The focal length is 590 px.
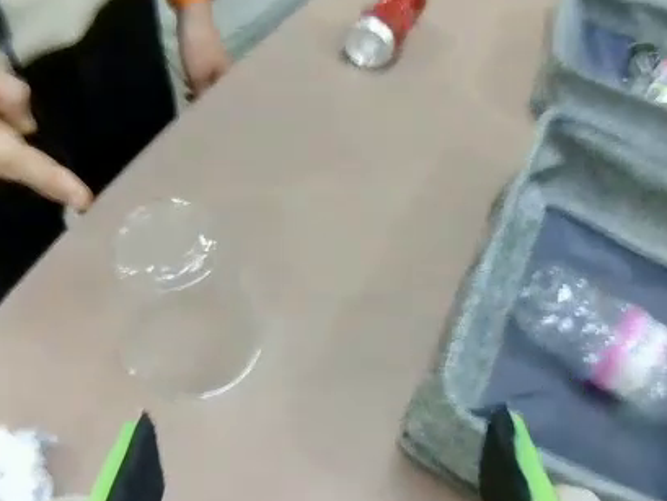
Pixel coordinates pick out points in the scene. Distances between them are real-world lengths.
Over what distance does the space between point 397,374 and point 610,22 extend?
22.03 inches

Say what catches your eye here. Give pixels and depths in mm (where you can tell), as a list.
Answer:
- upturned clear cup [188, 304]
- paper ball [13, 469]: 280 mm

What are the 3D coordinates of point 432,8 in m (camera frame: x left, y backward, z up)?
(-0.120, -0.652, 0.283)

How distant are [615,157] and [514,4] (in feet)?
1.15

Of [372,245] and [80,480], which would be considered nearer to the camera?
[80,480]

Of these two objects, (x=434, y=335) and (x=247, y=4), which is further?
(x=247, y=4)

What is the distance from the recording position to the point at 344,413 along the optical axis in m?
0.35

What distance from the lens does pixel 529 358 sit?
37.3 centimetres

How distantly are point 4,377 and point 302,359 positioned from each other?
20.0 cm

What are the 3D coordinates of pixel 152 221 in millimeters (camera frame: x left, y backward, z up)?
(92, -291, 15)

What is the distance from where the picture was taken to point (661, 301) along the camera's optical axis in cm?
41.2

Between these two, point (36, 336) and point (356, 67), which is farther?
point (356, 67)

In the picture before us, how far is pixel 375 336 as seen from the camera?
1.257 feet

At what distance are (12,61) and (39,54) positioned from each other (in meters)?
0.04

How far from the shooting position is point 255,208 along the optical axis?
44.3cm

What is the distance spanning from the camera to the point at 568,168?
45.4cm

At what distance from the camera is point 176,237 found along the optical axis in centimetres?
28.7

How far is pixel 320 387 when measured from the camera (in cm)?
35.9
